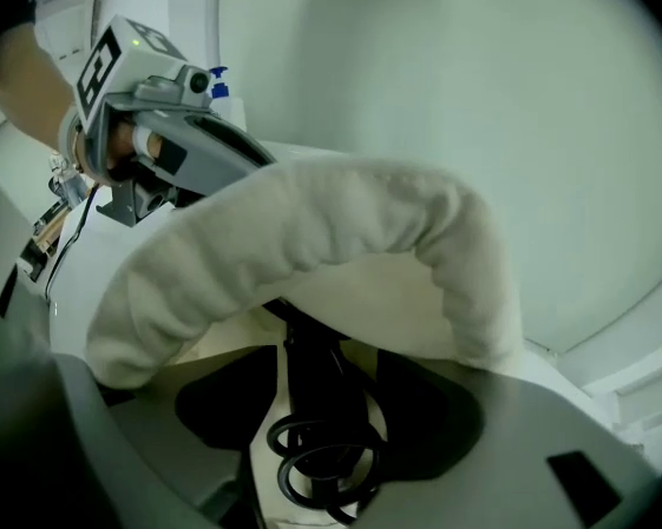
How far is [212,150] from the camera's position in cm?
7.8

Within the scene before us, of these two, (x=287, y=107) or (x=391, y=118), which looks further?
(x=287, y=107)

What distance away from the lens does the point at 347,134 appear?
364mm

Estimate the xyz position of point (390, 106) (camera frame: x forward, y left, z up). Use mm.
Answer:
(282, -122, 324)

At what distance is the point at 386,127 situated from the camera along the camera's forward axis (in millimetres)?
315

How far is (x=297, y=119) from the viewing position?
0.385 metres

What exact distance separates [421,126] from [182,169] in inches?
15.91

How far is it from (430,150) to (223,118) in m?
0.401

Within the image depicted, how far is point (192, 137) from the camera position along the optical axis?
72 mm

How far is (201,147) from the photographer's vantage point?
74 mm

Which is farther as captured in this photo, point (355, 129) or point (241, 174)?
point (355, 129)

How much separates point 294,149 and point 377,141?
0.185 metres

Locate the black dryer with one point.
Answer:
(313, 356)

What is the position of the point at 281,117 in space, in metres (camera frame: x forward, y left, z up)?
(0.396, 0.136, 0.407)

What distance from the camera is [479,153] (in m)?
0.256

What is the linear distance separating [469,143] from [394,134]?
154 millimetres

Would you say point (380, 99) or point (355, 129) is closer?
point (380, 99)

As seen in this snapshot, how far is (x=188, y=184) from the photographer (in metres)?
0.086
